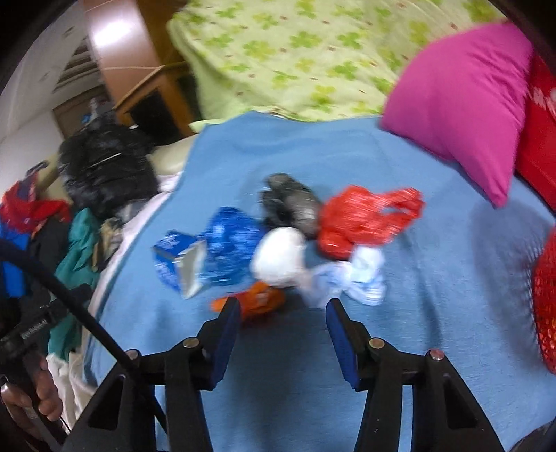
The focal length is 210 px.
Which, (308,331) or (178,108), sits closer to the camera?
(308,331)

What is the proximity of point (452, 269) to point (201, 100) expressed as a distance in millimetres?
1141

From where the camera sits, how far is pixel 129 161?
0.596 metres

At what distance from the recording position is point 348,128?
18.67 inches

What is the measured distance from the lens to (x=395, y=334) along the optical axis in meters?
0.148

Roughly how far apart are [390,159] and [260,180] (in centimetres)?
24.5

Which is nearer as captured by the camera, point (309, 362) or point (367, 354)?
point (367, 354)

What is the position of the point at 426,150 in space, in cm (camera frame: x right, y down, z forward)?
(27.2, -18.0, 30.6)

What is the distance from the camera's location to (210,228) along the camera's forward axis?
0.816 feet

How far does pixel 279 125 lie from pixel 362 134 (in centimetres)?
25.8

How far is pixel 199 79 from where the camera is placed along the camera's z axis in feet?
2.421

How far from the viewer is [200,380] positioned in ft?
0.200

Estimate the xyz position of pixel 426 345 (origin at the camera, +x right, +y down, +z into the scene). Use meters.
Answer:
(0.118, 0.081, 0.131)

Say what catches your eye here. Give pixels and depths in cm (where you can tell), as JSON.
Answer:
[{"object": "orange wrapper", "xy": [257, 299], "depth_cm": 19.2}, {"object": "red mesh bag", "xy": [546, 303]}]

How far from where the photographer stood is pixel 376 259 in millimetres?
168

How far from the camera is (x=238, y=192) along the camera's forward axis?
0.391 metres

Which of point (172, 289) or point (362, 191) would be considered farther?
point (172, 289)

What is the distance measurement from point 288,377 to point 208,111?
3.649ft
